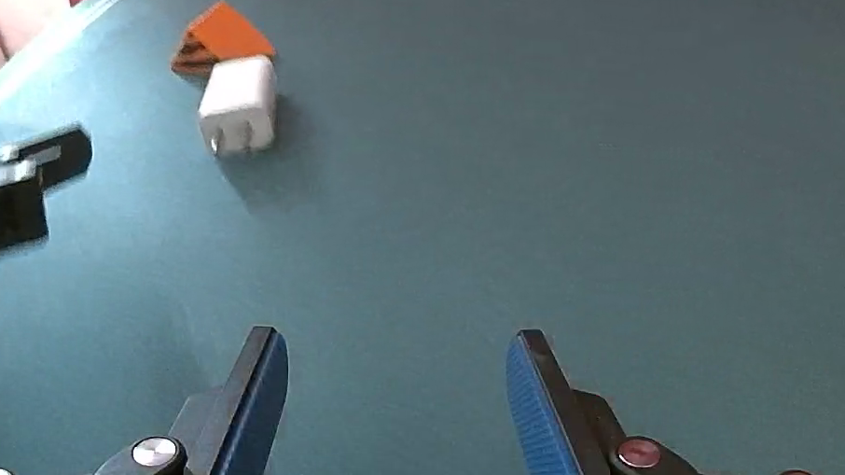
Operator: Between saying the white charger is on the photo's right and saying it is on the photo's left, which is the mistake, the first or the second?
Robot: the first
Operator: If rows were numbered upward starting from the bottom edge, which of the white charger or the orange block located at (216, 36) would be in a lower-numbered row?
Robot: the white charger
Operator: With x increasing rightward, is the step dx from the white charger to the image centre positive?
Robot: yes
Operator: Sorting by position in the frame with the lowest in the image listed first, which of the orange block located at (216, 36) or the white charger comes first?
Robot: the white charger
